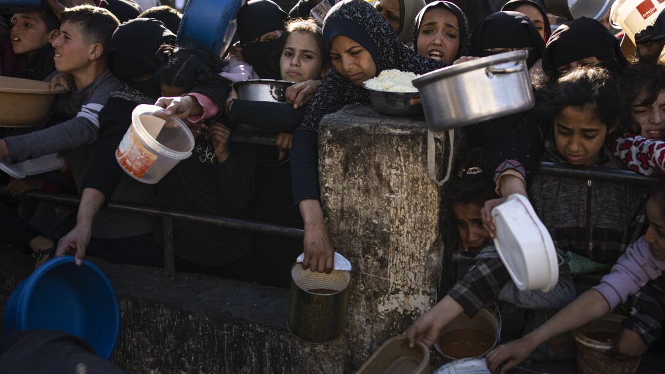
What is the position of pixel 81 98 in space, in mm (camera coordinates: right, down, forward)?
(-1312, -462, 3524)

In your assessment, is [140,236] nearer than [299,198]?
No

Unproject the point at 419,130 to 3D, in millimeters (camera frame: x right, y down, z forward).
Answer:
(322, -209, 2458)

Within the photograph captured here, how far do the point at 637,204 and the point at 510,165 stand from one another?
0.57 meters

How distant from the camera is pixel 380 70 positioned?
2918mm

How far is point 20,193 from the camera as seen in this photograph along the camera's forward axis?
353 cm

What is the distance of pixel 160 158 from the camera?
8.95 ft

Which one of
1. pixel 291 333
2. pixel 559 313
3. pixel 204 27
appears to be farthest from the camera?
pixel 204 27

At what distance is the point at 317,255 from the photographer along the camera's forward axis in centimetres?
259

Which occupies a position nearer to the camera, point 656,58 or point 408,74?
point 408,74

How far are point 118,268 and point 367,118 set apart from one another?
166 cm

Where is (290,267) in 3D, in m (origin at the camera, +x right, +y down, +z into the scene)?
(-0.21, 0.40, 3.35)

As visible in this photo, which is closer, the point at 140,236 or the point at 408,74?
the point at 408,74

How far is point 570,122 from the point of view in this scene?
254cm

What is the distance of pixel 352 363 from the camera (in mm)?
2807

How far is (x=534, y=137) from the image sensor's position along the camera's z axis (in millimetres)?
2569

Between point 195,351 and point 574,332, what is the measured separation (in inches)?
66.0

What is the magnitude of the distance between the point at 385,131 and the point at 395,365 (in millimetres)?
909

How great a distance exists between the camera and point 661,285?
91.7 inches

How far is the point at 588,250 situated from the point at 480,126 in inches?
25.3

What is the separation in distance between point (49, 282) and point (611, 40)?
9.36 feet

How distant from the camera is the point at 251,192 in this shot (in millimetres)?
3199

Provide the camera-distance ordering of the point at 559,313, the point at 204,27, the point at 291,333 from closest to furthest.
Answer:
the point at 559,313 < the point at 291,333 < the point at 204,27
